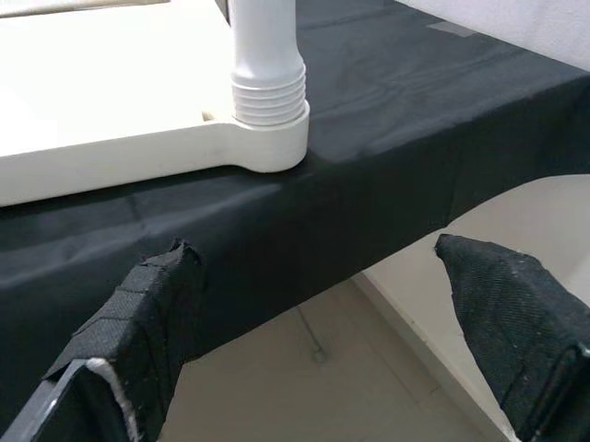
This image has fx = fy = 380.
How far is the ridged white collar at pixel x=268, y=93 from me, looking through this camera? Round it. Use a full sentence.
From the viewpoint of this photo, the ridged white collar at pixel x=268, y=93 is 22 centimeters away.
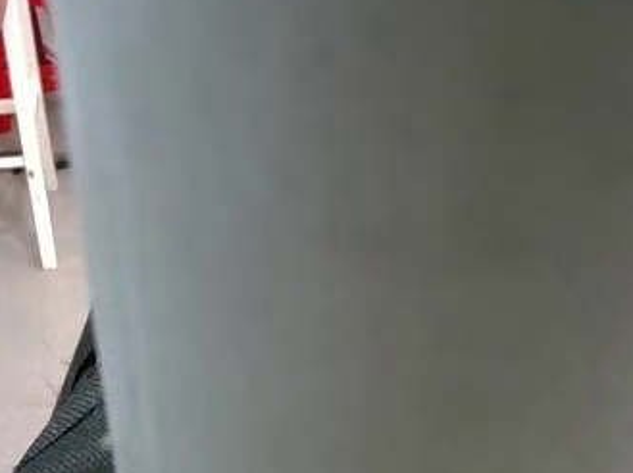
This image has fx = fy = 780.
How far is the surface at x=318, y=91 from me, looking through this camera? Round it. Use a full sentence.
From the viewpoint of this photo, the surface at x=318, y=91 is 5 centimeters away.
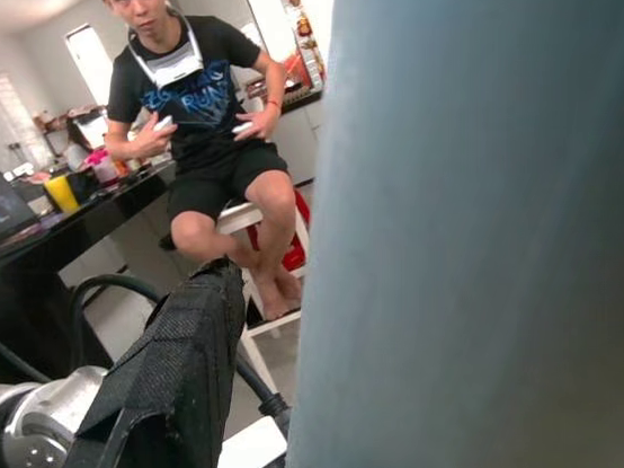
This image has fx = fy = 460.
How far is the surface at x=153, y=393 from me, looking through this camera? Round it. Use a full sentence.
From the viewpoint of this photo, the surface at x=153, y=393 is 6 centimeters away.
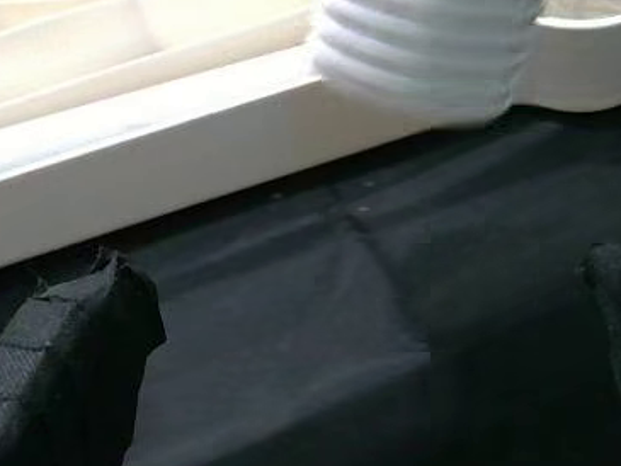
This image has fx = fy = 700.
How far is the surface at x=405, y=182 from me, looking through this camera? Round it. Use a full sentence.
From the viewpoint of this photo, the surface at x=405, y=182 is 19 centimeters away.
